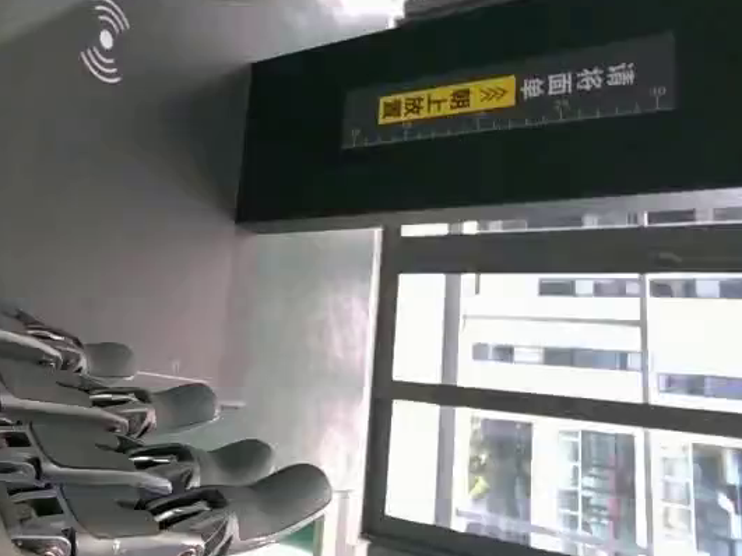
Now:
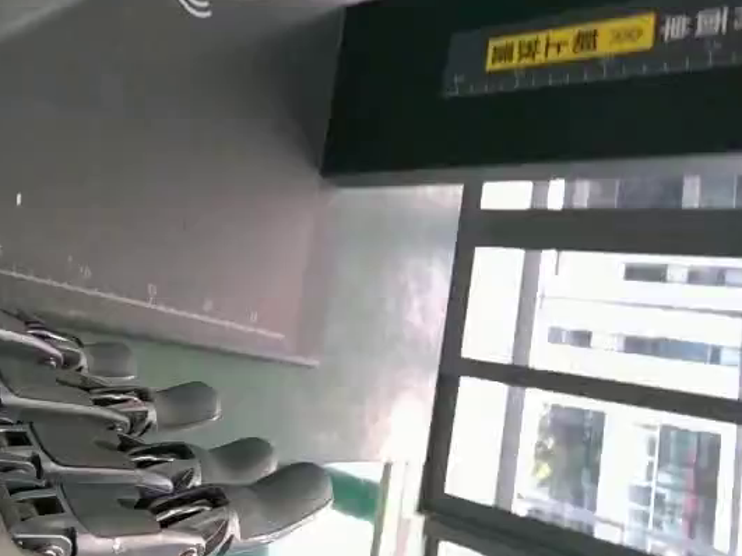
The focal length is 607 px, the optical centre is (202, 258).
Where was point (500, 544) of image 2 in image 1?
out of view
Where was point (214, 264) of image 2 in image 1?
[133, 317]
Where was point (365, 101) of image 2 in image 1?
[273, 152]
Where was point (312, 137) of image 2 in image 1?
[223, 189]
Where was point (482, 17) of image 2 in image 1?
[374, 75]
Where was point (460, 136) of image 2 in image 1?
[359, 184]
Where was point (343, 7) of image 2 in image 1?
[249, 65]
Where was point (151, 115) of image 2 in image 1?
[63, 178]
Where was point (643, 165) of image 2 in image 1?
[516, 209]
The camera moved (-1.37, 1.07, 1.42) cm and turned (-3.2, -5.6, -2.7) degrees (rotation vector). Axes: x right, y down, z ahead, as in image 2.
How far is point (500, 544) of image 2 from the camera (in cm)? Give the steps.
In image 1: out of view, so can't triangulate
Depth by eye ≈ 169.0 cm
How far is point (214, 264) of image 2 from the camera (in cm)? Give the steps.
In image 1: (133, 317)
Lens distortion: small
With the camera's turn undone = (133, 317) rotated by (3.2, 5.6, 2.7) degrees = (191, 281)
Parallax in x = 191 - 214 = -23 px
Pixels from centre = 191 - 202 = -11 px
Depth = (focal length · move right - pixels from centre · move ahead) / parallax = (607 · (-1.37) - (-11) · 1.42) / (-23) = (-831.59 - (-15.62)) / (-23) = -815.97 / (-23) = 35.5 cm
